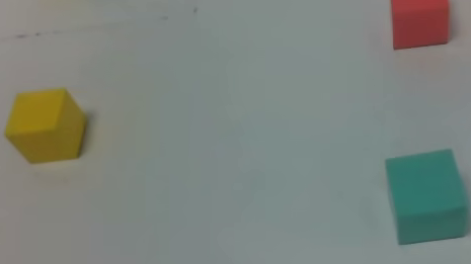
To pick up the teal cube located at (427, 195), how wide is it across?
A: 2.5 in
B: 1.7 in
B: 1.7 in

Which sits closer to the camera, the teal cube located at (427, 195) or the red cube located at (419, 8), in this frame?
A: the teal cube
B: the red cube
A: the teal cube

